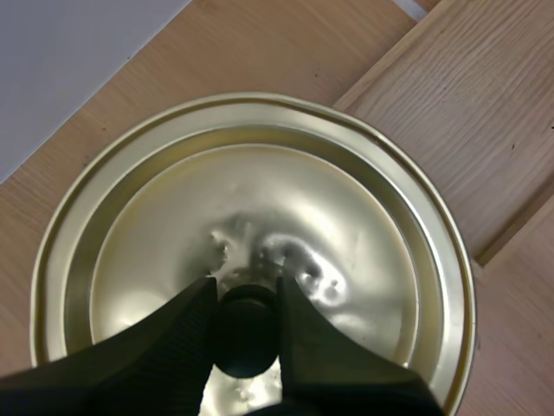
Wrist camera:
Q: Tell which is farther away: the spot at pixel column 1, row 296 or the spot at pixel column 249, row 103.
A: spot at pixel column 1, row 296
Q: Which is nearer to the camera, would you say: the spot at pixel column 132, row 76 or the spot at pixel column 264, row 352?
A: spot at pixel column 264, row 352
Q: Where along the depth axis is the spot at pixel column 161, row 70, counting from the camera, in centimetres? Number only.
A: 26.9
Q: Could you estimate how far the spot at pixel column 13, row 148 is from the camera, in centimetres? Number only.
A: 25.8
Q: Depth of the spot at pixel column 250, row 262 from the viewer, in centimetres? Number only.
A: 13.8
